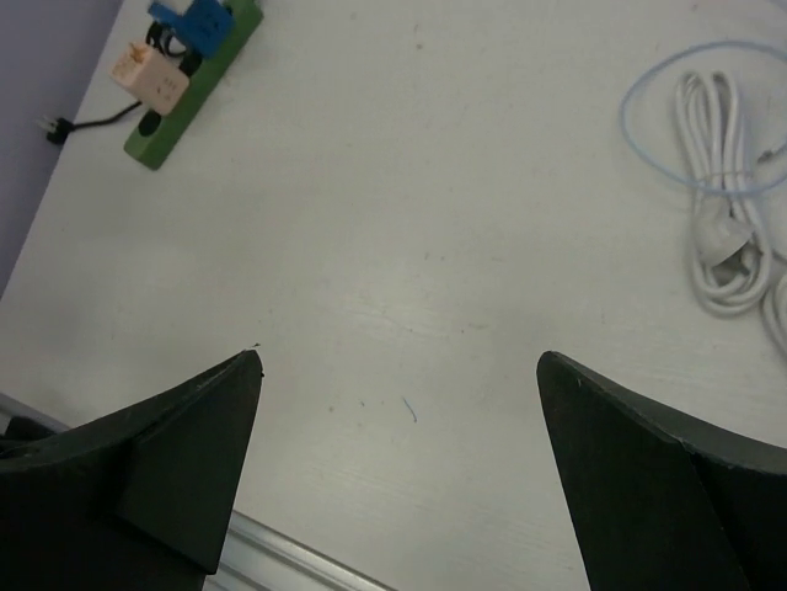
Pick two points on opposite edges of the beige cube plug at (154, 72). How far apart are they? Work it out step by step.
Physical size ≈ 5.5 cm
Edges: (136, 96), (165, 58)
Size in the image = √((165 − 136)² + (96 − 58)²) = 48 px
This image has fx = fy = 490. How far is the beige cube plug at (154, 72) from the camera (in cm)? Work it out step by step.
Depth = focal length × physical size ÷ size in the image = 490 × 5.5 ÷ 48 = 56.1 cm
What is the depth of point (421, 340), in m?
0.413
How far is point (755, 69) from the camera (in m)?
0.359
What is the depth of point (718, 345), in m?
0.325
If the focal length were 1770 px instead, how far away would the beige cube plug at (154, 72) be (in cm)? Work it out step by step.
Depth = focal length × physical size ÷ size in the image = 1770 × 5.5 ÷ 48 = 202.8 cm
